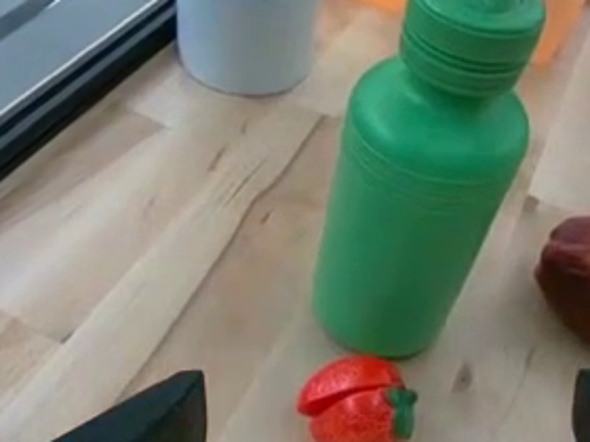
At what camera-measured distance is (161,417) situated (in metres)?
0.084

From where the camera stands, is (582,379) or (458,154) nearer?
(582,379)

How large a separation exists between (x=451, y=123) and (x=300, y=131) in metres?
0.218

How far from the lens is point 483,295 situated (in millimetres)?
373

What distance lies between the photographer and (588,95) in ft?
1.717

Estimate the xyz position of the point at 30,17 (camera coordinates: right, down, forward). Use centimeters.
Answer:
(-74.3, -57.0, 201.7)

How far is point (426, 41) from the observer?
0.230 m

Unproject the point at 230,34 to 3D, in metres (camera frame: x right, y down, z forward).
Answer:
(-0.039, -0.116, 0.442)

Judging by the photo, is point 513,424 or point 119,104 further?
point 119,104

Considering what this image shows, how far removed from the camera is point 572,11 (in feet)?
1.678

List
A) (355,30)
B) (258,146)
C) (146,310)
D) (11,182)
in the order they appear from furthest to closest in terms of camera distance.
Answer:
1. (355,30)
2. (258,146)
3. (11,182)
4. (146,310)

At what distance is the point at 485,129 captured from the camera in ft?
0.803

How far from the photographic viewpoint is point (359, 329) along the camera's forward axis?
0.319 metres

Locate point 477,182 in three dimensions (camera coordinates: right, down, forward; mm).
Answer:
(67, -14, 249)

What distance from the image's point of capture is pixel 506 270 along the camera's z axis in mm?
389

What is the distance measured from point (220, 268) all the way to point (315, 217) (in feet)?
0.220

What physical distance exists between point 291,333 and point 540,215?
0.186 metres

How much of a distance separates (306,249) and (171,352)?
0.098 meters

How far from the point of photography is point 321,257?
1.055 ft

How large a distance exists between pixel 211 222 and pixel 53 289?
92mm

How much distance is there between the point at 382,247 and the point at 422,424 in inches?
3.79

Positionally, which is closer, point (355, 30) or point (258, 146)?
point (258, 146)

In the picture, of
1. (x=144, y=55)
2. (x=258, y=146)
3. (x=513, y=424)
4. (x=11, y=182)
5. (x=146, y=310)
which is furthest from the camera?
(x=144, y=55)
